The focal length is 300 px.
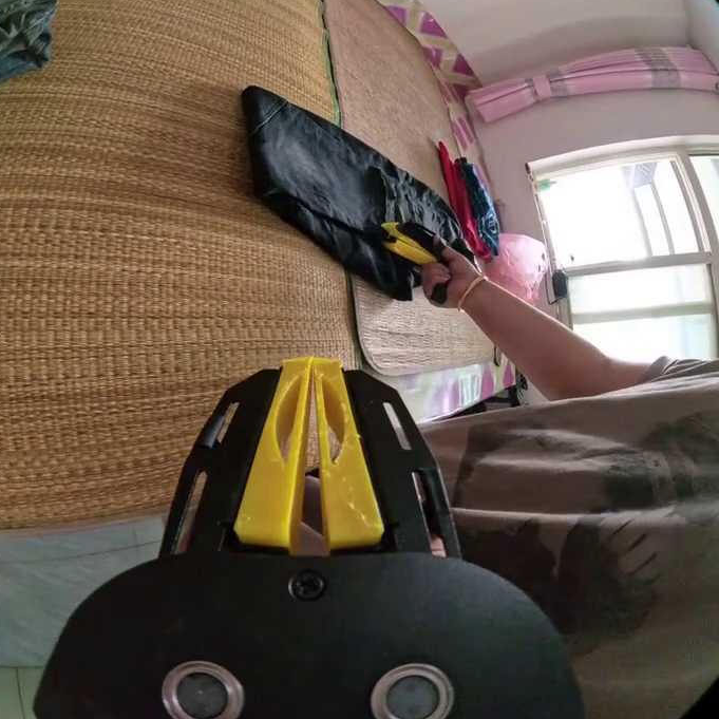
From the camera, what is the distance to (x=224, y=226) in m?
0.347

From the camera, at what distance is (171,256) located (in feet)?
0.962

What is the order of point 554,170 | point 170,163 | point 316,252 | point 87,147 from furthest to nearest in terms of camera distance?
point 554,170 > point 316,252 > point 170,163 > point 87,147

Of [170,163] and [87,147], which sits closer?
[87,147]

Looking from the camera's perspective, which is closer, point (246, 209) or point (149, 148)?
point (149, 148)

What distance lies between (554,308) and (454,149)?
3.975 feet

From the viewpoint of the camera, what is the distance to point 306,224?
433 millimetres

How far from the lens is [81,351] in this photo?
21.5 centimetres

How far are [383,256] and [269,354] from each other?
13.37 inches

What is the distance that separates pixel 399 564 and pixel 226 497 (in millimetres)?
44

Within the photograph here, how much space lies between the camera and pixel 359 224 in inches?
21.42

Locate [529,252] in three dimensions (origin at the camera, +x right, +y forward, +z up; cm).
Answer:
(89.3, 136.5, 53.9)

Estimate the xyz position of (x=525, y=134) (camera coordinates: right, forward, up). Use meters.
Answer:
(1.277, 1.639, 1.606)

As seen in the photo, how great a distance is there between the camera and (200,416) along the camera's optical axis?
1.028 ft

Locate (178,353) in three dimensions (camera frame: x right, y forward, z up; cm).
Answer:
(-20.6, 30.0, 0.8)

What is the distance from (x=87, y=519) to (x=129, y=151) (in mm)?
432

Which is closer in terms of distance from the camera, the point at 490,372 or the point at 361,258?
the point at 361,258

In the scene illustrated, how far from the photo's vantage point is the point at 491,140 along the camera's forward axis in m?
1.792

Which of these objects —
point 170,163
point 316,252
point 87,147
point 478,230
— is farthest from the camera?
point 478,230

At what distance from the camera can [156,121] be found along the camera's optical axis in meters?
0.258

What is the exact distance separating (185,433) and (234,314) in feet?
0.534

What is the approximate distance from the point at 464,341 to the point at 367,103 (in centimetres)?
82.1

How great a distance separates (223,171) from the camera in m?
0.341
